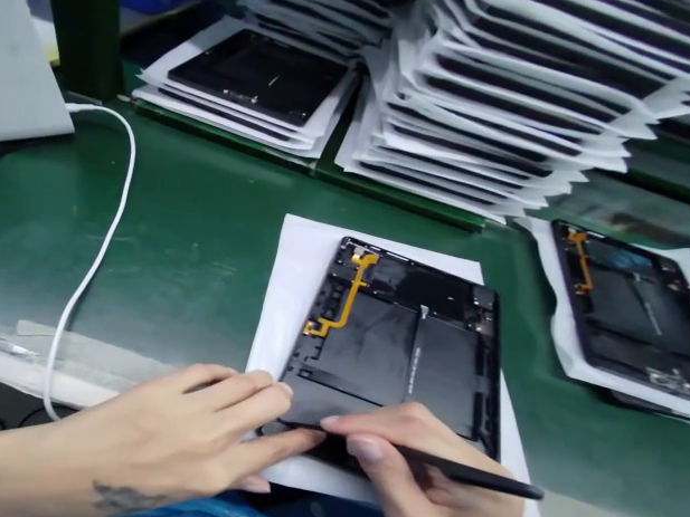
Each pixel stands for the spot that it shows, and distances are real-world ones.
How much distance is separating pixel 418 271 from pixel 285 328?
0.158m

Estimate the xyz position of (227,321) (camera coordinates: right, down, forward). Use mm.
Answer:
(-78, 56, 235)

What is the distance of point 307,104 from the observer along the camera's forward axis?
1.409 feet

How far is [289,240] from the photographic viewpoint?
324 mm

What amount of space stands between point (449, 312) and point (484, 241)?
168 millimetres

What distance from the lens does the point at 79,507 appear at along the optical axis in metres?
0.099

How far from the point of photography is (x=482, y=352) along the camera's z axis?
0.331 m

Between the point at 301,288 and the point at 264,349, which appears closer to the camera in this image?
the point at 264,349

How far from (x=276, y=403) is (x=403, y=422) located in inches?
2.31

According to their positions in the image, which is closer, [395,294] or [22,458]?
[22,458]

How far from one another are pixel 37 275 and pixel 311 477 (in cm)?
24.3

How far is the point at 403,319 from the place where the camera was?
317mm

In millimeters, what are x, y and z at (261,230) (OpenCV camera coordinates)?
(-72, -35, 321)

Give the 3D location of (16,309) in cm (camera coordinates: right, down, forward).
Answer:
(-19.7, 3.7, 16.4)

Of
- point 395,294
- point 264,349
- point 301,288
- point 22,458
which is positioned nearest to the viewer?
point 22,458

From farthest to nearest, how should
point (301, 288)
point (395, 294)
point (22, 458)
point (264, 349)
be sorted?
point (395, 294) > point (301, 288) > point (264, 349) > point (22, 458)

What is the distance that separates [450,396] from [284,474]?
0.477ft

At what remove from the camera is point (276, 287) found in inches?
10.90

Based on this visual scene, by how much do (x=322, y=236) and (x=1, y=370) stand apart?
0.284 m

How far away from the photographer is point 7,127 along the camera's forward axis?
23.5cm

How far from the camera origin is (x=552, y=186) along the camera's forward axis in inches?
17.82

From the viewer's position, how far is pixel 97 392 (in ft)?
0.519
